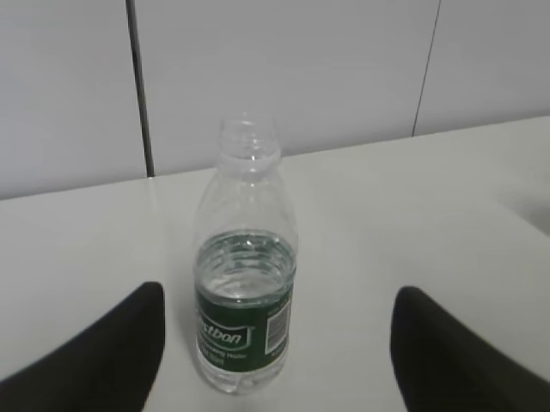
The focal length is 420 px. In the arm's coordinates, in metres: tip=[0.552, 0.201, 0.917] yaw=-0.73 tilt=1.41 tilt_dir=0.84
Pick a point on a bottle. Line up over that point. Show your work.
Bottle: at (245, 223)
Where the gripper would land: below the picture
Gap right in the picture: about -0.017 m
Gap up in the picture: about 0.087 m
Picture right, in the arm's axes = (cos(yaw), sin(yaw)) = (cos(-0.73), sin(-0.73)) = (0.745, -0.667)
Picture up, in the arm's axes = (-sin(yaw), cos(yaw)) = (0.667, 0.745)
Move = gap right * picture right + gap up * picture up = -0.017 * (0.745, -0.667) + 0.087 * (0.667, 0.745) = (0.045, 0.076) m
New position = tip + move = (0.552, 0.201) + (0.045, 0.076) = (0.597, 0.277) m
Length of the move = sqrt(0.045^2 + 0.076^2) = 0.088 m
Lined up to begin with (within 0.02 m)? 0.088 >= 0.02, so no
